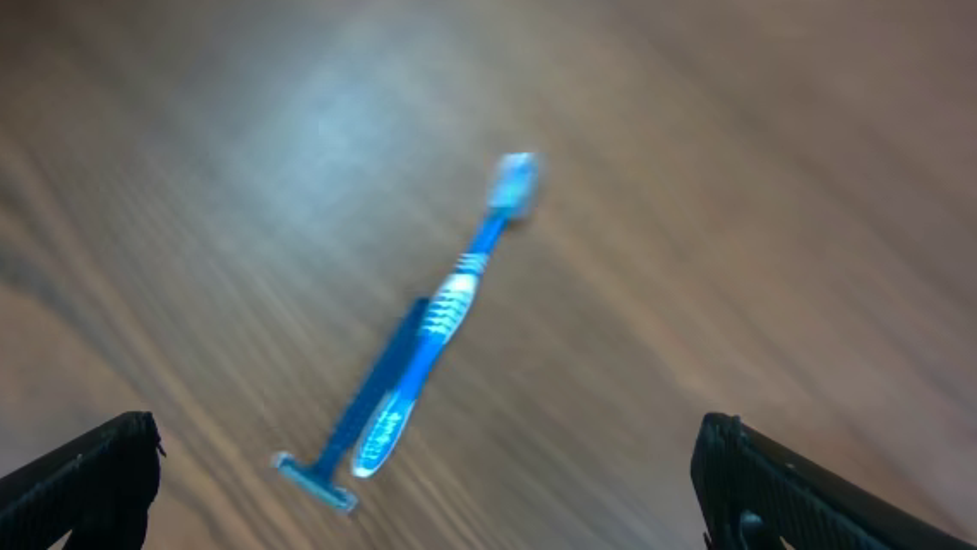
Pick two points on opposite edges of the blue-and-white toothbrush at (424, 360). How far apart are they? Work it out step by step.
Real size ≈ 19.4 cm
Endpoints: (367, 475), (530, 152)
Size in pixels = sqrt((530 - 367)^2 + (475 - 152)^2) = 362 px
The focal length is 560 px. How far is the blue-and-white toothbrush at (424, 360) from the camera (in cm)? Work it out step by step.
Depth = focal length * real size / size in pixels = 560 * 19.4 / 362 = 30.0 cm
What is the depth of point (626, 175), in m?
0.311
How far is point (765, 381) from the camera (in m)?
0.300
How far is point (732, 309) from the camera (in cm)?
30.4
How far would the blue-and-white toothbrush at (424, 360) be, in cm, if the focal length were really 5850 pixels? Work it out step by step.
Depth = focal length * real size / size in pixels = 5850 * 19.4 / 362 = 313.5 cm
